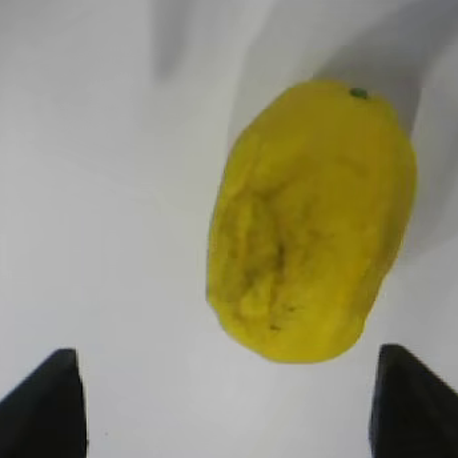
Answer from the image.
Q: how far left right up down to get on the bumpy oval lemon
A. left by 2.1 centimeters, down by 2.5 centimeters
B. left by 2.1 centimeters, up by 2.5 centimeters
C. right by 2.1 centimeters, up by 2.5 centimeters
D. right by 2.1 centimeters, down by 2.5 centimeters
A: C. right by 2.1 centimeters, up by 2.5 centimeters
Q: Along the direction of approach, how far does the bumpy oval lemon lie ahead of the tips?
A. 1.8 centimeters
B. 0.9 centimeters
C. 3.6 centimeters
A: C. 3.6 centimeters
